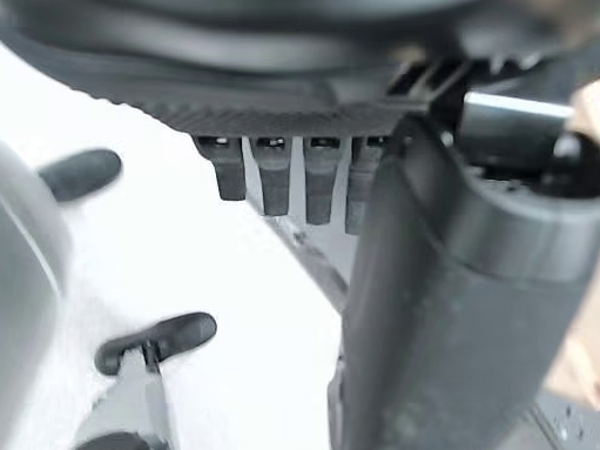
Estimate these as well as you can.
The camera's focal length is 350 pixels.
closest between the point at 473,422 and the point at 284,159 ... the point at 473,422
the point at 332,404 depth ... 8.6 centimetres
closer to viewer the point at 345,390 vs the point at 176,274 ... the point at 345,390
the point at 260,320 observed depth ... 63.2 centimetres
